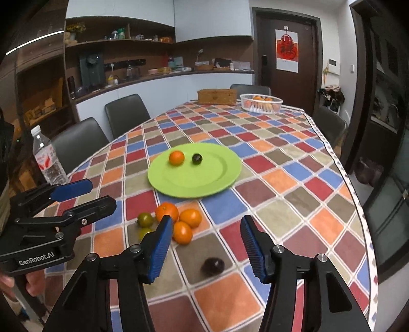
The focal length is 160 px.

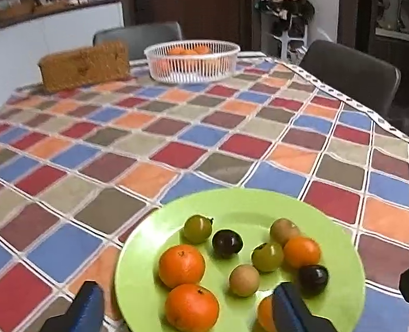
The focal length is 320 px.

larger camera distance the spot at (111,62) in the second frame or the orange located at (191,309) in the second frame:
spot at (111,62) in the second frame
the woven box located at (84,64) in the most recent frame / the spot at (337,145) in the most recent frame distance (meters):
0.683
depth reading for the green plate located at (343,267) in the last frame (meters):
0.263
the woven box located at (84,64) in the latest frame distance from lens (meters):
0.823
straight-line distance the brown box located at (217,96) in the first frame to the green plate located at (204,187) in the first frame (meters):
0.835
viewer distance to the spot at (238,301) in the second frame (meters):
0.252
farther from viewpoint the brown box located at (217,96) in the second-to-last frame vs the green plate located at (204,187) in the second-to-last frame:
brown box
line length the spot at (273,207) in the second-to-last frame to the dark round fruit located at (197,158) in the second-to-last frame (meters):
0.212
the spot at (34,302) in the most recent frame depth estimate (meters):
0.250
